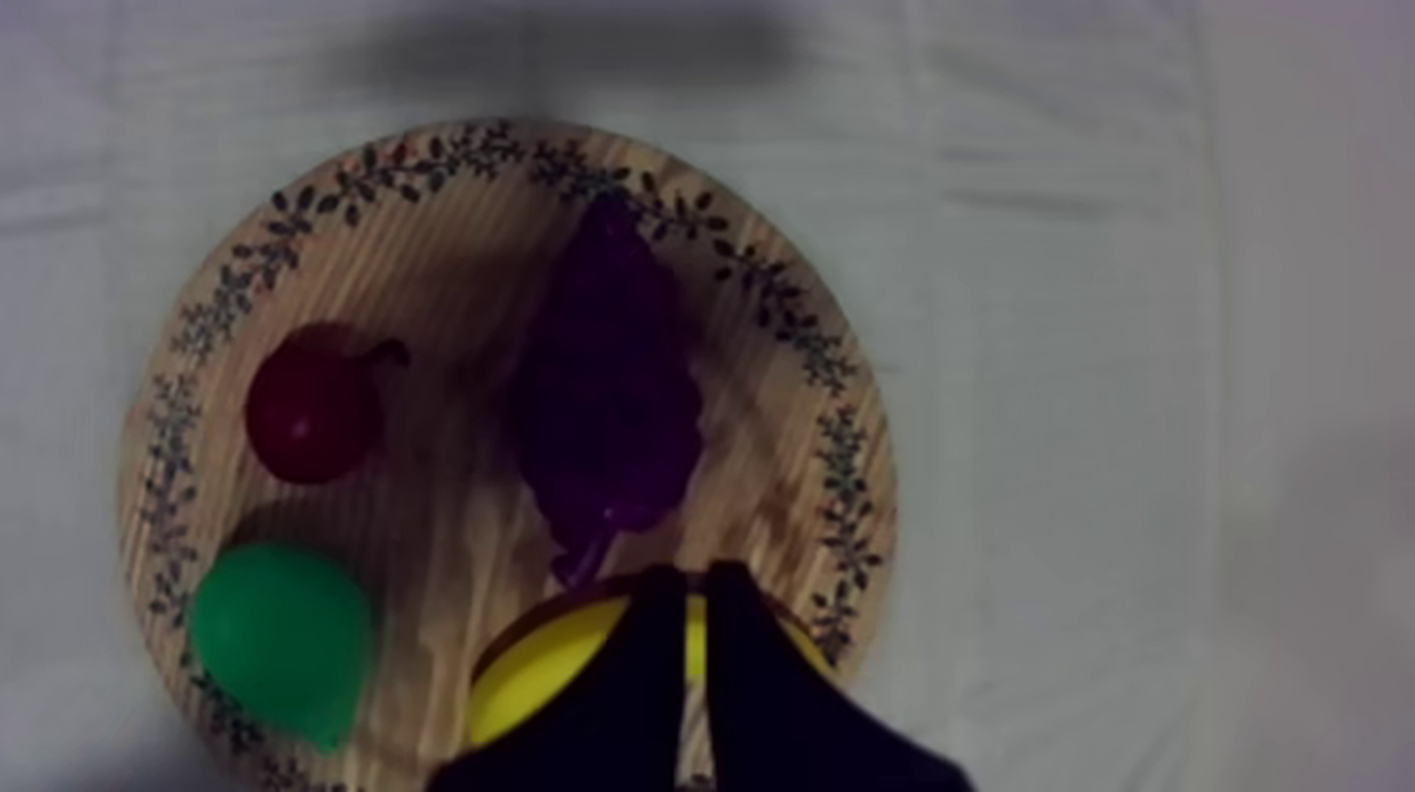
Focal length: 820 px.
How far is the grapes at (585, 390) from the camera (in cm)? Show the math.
True size ≈ 6.2 cm
Edges: (507, 405), (689, 372)
Apparent size = √((689 − 507)² + (405 − 372)²) = 185 px
Distance = focal length × true size / apparent size = 820 × 6.2 / 185 = 27.5 cm
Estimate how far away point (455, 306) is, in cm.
27.7
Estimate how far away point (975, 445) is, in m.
0.348
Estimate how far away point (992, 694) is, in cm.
37.0
